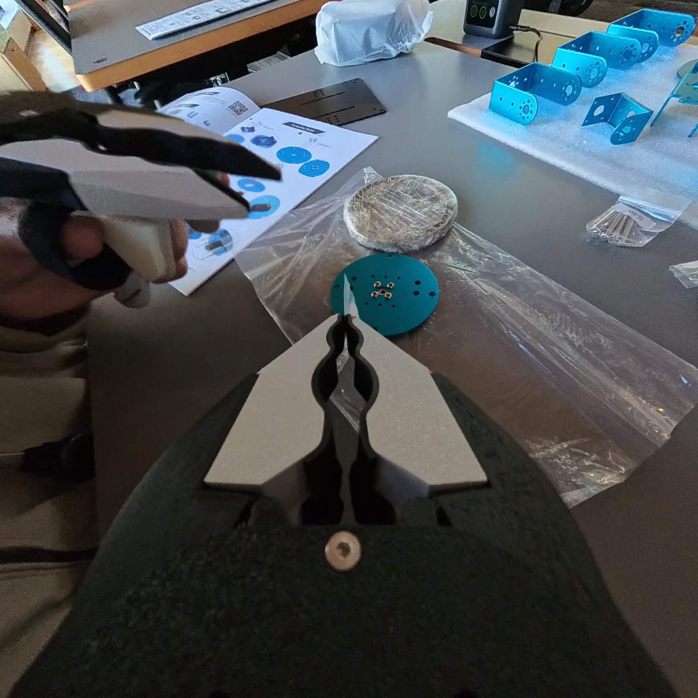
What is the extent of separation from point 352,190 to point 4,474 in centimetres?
32.7

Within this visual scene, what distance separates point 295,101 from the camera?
431 mm

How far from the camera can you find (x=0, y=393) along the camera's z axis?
7.08 inches

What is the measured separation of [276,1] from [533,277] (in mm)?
1120

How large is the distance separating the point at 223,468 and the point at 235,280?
21.9 centimetres

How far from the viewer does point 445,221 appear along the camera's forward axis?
0.24m

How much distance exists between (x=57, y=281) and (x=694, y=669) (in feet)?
1.17

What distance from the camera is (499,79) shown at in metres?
0.32

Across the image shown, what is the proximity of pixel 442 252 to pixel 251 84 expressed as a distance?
515mm

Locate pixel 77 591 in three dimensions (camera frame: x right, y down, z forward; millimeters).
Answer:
(-141, 126, 152)

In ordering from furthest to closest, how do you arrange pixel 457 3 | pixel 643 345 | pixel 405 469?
pixel 457 3
pixel 643 345
pixel 405 469

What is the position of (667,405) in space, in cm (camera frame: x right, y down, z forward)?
(16.9, 3.0, 15.6)

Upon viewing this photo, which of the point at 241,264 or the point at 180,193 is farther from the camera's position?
the point at 241,264

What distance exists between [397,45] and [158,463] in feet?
2.07

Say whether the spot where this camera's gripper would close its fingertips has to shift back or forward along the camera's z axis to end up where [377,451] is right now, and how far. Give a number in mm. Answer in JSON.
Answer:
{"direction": "back", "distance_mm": 82}

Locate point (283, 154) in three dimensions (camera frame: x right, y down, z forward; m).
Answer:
(-0.080, -0.237, 0.357)

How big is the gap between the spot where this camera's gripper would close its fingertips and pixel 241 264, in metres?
0.16

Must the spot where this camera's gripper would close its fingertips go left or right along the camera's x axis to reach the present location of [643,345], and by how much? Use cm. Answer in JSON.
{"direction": "right", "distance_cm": 17.6}

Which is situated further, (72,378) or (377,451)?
(72,378)

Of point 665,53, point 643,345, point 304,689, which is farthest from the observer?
point 665,53

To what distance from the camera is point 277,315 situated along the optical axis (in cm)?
22.7

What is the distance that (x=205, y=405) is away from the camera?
0.20 meters

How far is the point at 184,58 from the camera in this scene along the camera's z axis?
0.73 m

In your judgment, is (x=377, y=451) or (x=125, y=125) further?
(x=125, y=125)

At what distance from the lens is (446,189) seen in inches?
10.21

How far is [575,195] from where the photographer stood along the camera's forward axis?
248 mm

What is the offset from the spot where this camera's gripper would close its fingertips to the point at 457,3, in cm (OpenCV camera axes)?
(21.1, -65.1, 41.3)
